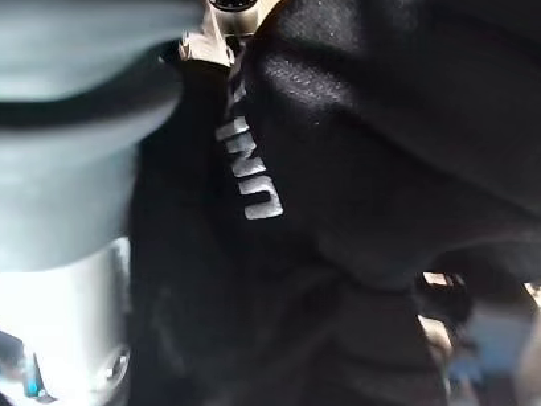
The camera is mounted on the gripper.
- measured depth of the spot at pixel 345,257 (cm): 11
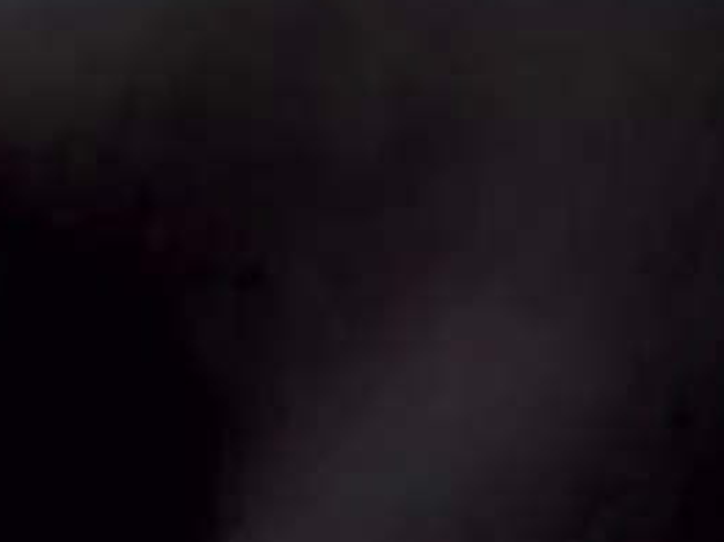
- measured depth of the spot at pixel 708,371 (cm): 7
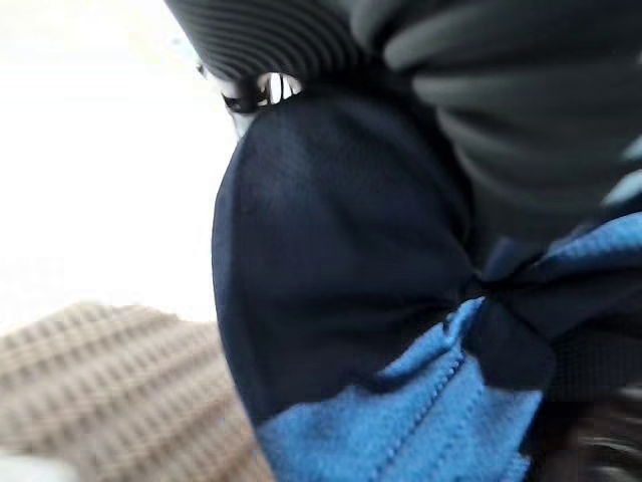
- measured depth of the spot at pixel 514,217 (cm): 8
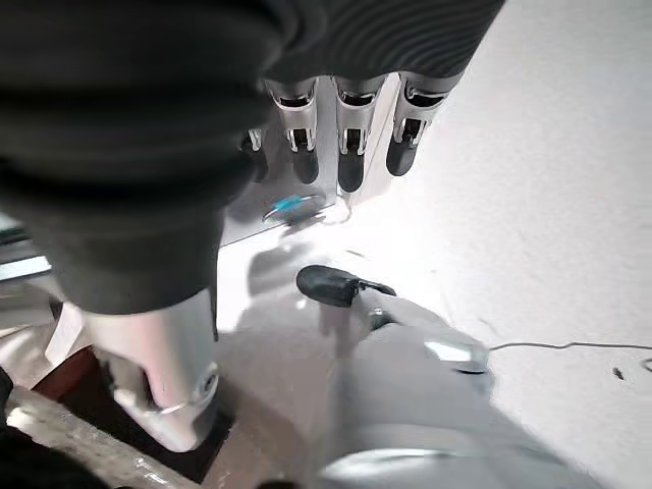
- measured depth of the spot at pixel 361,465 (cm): 11
